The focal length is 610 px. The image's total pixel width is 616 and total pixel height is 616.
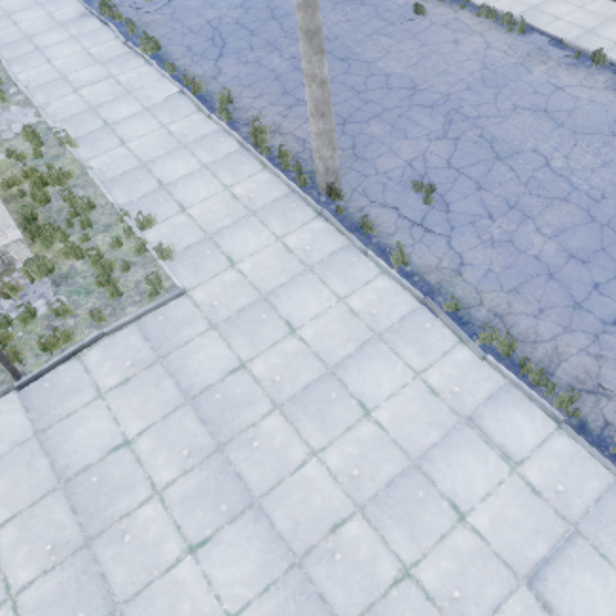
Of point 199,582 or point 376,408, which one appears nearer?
point 199,582

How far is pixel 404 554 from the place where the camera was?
26.7 feet

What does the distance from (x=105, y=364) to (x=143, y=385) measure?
839 mm

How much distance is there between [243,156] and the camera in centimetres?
1359

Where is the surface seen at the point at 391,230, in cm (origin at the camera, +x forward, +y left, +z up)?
(1165, -167, 156)

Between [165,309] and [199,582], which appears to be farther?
[165,309]

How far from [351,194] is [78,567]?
7.80 meters

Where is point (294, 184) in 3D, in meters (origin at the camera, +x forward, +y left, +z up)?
(12.58, 0.23, 2.62)

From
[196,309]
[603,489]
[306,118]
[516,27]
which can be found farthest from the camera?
[516,27]

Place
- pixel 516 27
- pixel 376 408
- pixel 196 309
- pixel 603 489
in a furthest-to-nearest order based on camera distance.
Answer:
pixel 516 27
pixel 196 309
pixel 376 408
pixel 603 489

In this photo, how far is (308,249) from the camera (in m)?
11.6

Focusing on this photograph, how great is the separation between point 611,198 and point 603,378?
171 inches

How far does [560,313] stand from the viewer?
393 inches

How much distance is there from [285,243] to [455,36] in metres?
8.78

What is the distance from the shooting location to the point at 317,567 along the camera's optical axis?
27.0 ft

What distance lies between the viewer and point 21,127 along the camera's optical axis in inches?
593

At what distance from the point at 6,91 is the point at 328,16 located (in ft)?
29.6

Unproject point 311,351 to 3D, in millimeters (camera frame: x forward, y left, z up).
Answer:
(10198, -117, -666)

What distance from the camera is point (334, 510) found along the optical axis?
8.60 metres

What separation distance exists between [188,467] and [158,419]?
0.97 m

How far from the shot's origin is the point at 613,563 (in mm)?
7677

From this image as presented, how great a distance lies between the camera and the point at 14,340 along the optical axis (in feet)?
36.5

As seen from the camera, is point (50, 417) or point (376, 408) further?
point (50, 417)
